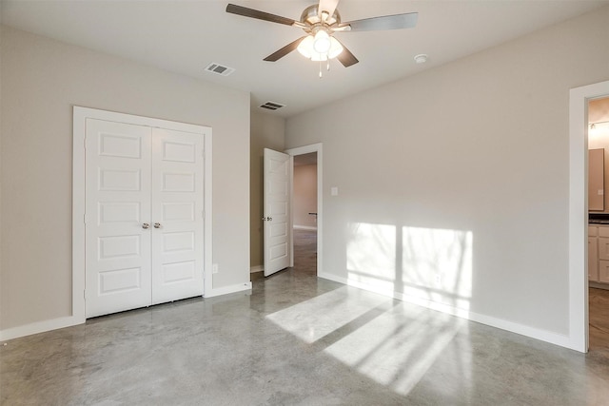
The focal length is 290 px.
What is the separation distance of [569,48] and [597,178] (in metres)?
2.99

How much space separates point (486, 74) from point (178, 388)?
3.91 metres

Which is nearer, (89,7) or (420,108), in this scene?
(89,7)

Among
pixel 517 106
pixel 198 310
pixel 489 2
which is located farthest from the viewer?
pixel 198 310

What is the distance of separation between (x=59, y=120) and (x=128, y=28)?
117 cm

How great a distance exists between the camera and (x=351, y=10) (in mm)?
2385

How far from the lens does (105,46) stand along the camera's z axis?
299cm

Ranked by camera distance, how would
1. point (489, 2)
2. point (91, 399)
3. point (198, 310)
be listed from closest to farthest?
1. point (91, 399)
2. point (489, 2)
3. point (198, 310)

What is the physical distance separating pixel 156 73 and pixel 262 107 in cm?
182

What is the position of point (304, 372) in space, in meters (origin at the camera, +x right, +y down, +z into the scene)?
(0.00, 1.26, 2.16)

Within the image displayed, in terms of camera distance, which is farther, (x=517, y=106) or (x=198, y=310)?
(x=198, y=310)

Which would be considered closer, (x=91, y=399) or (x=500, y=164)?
(x=91, y=399)

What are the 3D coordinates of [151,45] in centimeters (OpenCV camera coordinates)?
(-156, -161, 297)

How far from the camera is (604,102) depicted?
13.9 ft

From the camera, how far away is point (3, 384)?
2006 millimetres

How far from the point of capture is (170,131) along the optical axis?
3.59 meters

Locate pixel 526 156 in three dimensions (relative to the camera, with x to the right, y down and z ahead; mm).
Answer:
(2112, -443, 2762)

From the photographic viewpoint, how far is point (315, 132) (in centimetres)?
498

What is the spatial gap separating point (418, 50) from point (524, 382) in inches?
120

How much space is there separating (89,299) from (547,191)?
463 cm

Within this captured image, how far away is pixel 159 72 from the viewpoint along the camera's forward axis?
351 cm

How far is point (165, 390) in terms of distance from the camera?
6.45 feet

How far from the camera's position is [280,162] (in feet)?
17.1
